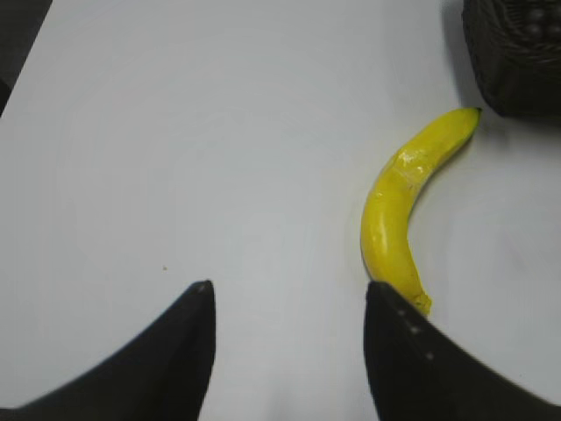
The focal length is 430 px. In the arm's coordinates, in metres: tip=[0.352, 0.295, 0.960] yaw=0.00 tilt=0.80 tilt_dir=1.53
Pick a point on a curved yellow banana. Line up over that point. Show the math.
Curved yellow banana: at (387, 253)
Where the gripper would land: (274, 367)
Gap right in the image ≈ 0.077 m
Gap up in the image ≈ 0.072 m
Image right, in the arm's axes = (cos(yaw), sin(yaw)) = (cos(0.00), sin(0.00)) = (1.000, 0.000)
Image up, in the arm's axes = (-sin(yaw), cos(yaw)) = (0.000, 1.000)
Move = gap right * image right + gap up * image up = 0.077 * (1.000, 0.000) + 0.072 * (0.000, 1.000) = (0.077, 0.072) m
Target = tip + move = (0.352, 0.295) + (0.077, 0.072) = (0.429, 0.367) m
Length of the move = sqrt(0.077^2 + 0.072^2) = 0.105 m
Lined up already (within 0.02 m)? 0.105 >= 0.02, so no
